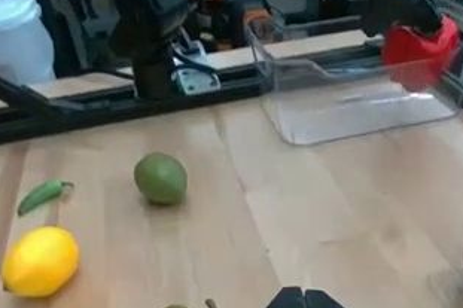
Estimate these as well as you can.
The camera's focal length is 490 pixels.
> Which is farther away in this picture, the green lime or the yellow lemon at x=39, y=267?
The green lime
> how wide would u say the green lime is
5.1 cm
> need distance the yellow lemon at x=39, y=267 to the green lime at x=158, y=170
14.6 cm
